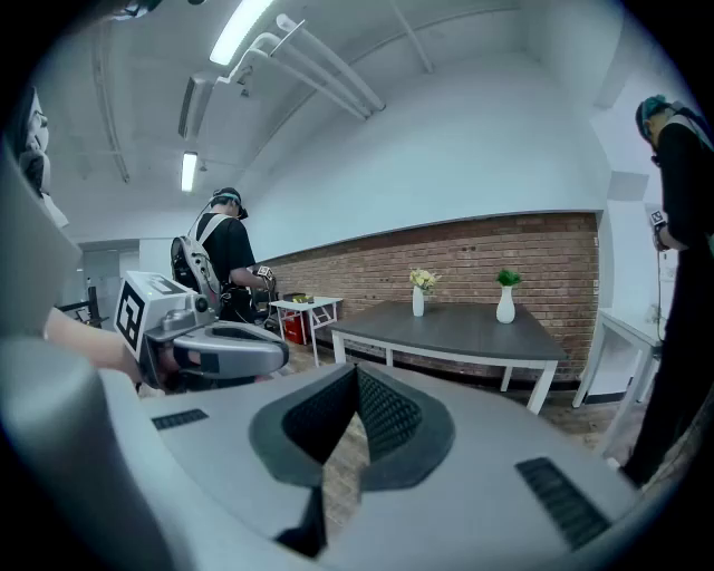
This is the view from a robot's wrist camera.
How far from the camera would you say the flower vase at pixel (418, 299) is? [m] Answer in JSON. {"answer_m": 1.087}
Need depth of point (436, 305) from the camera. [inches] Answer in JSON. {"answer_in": 51.8}
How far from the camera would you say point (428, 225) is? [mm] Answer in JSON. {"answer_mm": 1320}
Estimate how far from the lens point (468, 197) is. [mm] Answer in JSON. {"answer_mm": 1052}
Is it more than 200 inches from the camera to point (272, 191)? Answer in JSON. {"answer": false}
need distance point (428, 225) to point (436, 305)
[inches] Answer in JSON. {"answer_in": 26.3}
